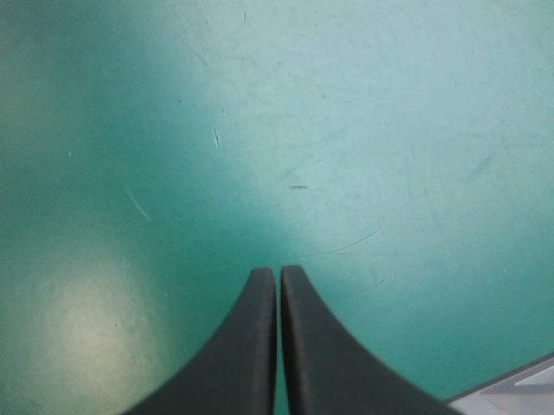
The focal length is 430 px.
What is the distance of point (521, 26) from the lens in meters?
0.245

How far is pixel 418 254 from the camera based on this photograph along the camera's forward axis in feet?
0.759

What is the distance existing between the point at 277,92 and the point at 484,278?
150 millimetres

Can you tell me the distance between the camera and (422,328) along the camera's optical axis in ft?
0.748

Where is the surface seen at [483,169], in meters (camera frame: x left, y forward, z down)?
(-0.115, 0.237, -0.009)

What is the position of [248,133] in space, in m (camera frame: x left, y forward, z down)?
(0.014, 0.234, -0.029)

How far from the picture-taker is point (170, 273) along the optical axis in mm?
226

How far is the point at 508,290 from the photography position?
9.09 inches

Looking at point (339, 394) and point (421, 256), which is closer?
point (339, 394)

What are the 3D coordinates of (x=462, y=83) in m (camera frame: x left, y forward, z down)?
(-0.105, 0.241, -0.057)

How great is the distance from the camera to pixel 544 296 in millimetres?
231

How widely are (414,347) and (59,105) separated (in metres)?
0.229

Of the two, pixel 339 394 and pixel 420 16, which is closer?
pixel 339 394

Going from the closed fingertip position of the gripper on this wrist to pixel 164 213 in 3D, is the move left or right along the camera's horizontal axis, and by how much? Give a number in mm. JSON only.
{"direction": "left", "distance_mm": 60}

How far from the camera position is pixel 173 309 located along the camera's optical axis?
8.85 inches

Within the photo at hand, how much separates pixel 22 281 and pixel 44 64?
11.6 centimetres

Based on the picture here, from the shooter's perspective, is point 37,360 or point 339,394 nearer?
point 339,394

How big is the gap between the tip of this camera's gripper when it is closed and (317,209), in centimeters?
11.6

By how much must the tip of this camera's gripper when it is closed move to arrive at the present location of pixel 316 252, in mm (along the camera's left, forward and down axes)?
(-21, 110, 4)

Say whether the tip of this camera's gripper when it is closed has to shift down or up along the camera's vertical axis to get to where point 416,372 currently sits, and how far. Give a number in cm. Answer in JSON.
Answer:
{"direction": "down", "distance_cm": 6.6}

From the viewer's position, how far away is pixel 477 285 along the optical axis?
231 millimetres

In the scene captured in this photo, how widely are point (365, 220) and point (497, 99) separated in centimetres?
10.0

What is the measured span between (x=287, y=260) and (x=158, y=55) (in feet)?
0.435

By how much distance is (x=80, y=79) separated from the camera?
0.234 metres

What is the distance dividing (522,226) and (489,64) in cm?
9.1
